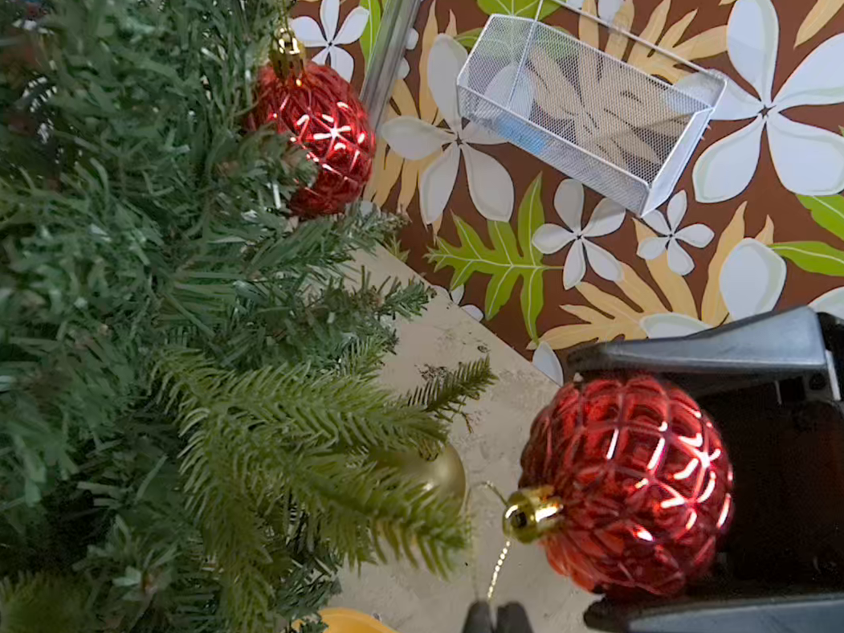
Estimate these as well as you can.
- How much jaw opening does the red bauble near 623,499 require?
- About 5.0 centimetres.
- What's the as-the-crow-flies distance from the tree near 67,422 to the red bauble near 623,499?
- About 14.3 centimetres.
- Depth reading at the red bauble near 623,499?
- About 11.9 centimetres.
